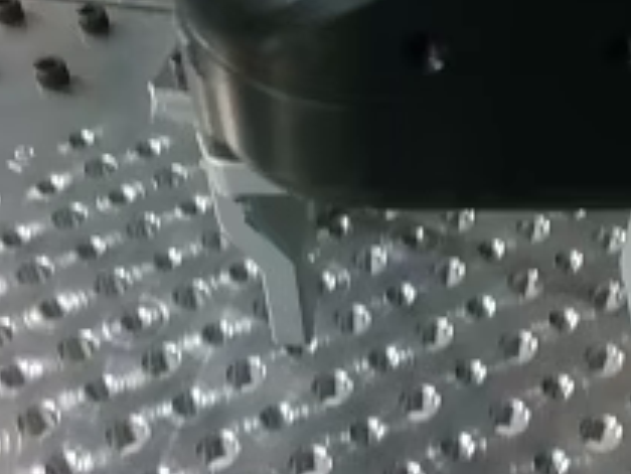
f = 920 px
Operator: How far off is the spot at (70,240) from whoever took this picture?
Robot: About 24.4 cm from the camera.
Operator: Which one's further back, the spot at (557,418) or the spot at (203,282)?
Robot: The more distant is the spot at (203,282).
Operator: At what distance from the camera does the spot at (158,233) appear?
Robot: The spot at (158,233) sits about 24.4 cm away.
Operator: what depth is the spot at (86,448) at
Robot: It's 20.0 cm away.
